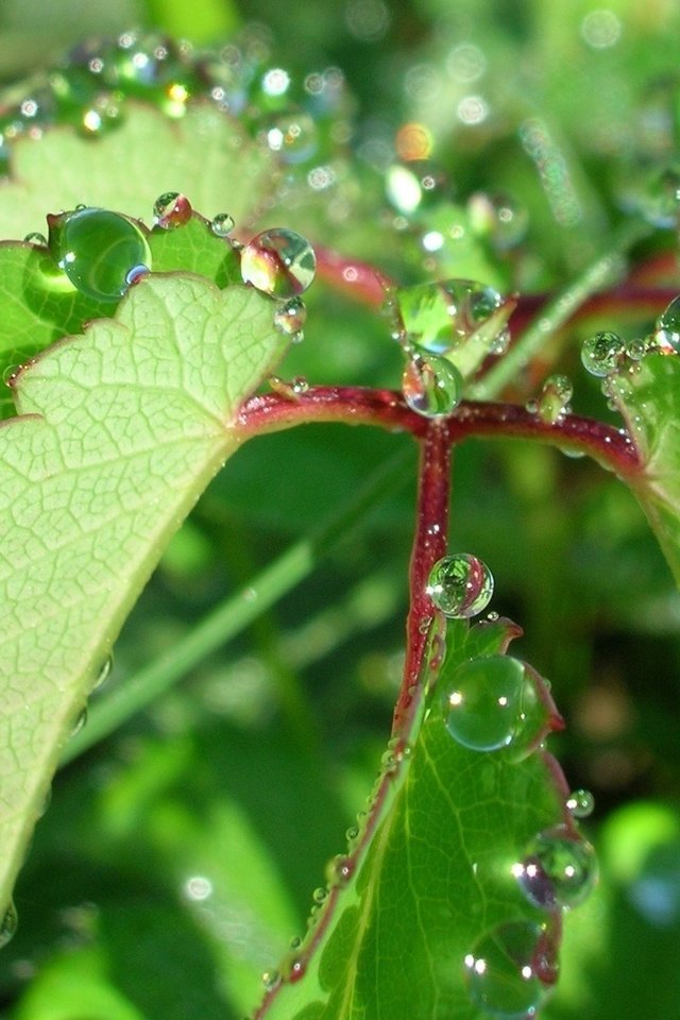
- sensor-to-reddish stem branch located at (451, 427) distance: 2.0in
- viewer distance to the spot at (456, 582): 1.8in
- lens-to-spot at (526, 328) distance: 2.4in
